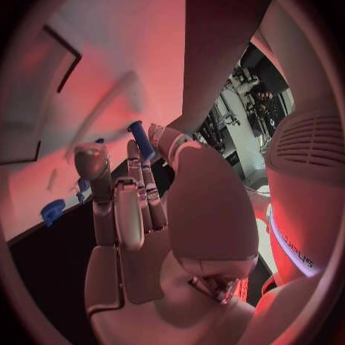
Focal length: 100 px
1. camera-to-pixel column 168, row 91 minus camera-to-pixel column 116, row 82? No need to be exact. Use a full sentence.
The camera's distance to pixel column 168, row 91 is greater than its distance to pixel column 116, row 82 by 2 inches.
2. Tell me the distance from the viewpoint to the small blue cylindrical peg located at column 141, row 140. No need to be exact. Use a full sentence.
The small blue cylindrical peg located at column 141, row 140 lies at roughly 5 inches from the camera.
3. between pixel column 151, row 120 and pixel column 124, row 90 which is further from camera
Use a full sentence.
As for pixel column 151, row 120 and pixel column 124, row 90, the farther away is pixel column 151, row 120.
4. If I'm looking through this camera, how far away is pixel column 96, row 132? No need to be exact. Use a full sentence.
From the lens, pixel column 96, row 132 is about 3 inches away.
5. Depth of pixel column 101, row 87 from the viewer? No need to be exact. Use a full sentence.
The distance from the camera to pixel column 101, row 87 is 2 inches.
